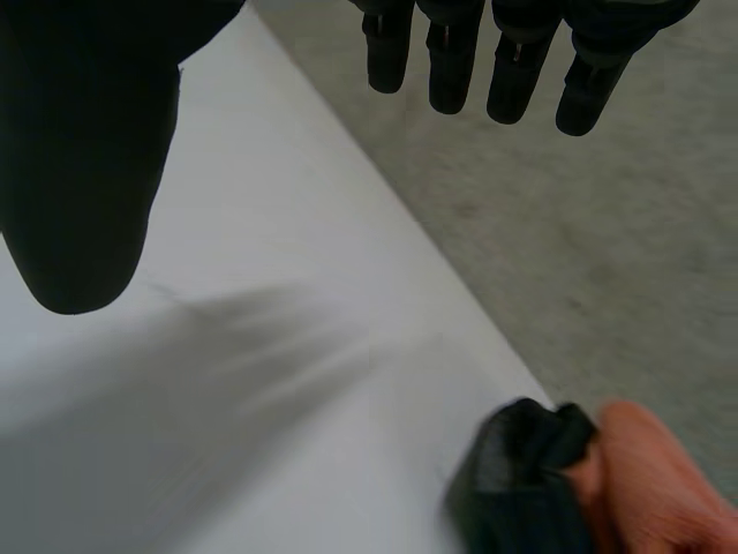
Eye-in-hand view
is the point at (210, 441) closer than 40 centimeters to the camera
yes
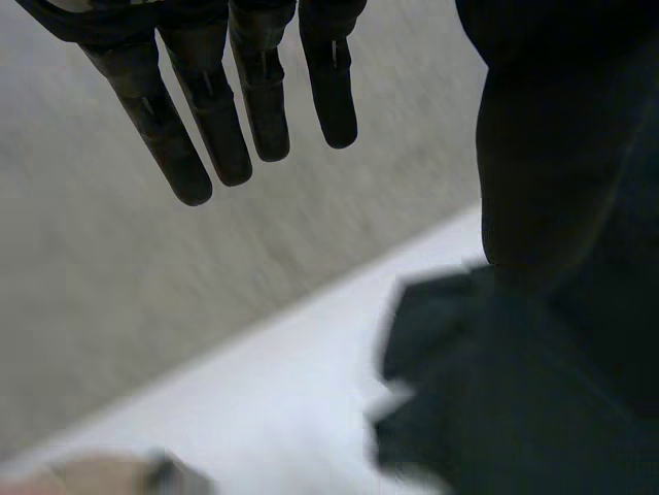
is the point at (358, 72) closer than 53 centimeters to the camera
no
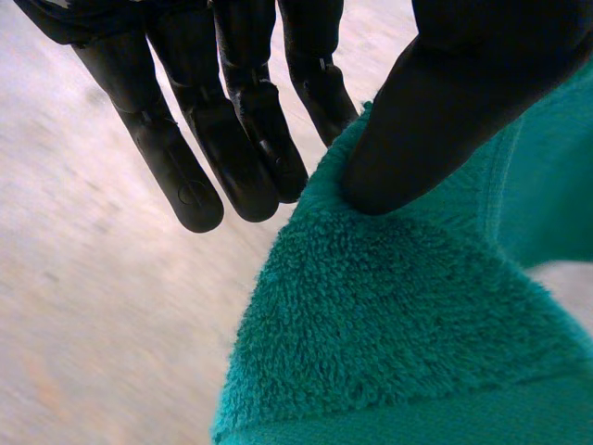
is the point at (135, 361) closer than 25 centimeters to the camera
no
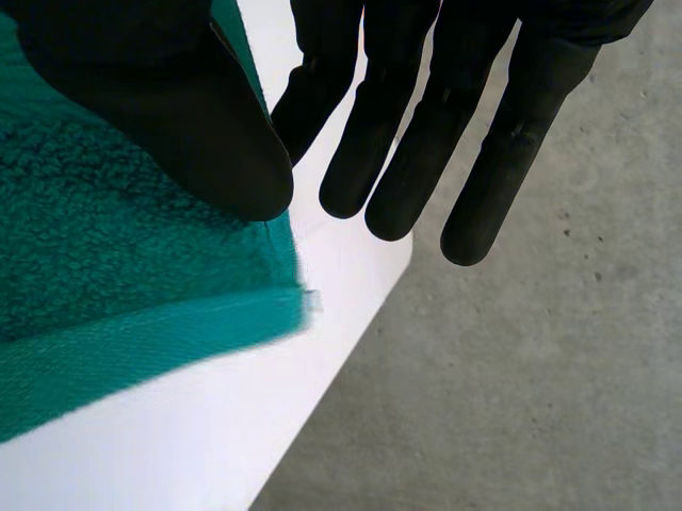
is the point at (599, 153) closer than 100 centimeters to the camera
yes
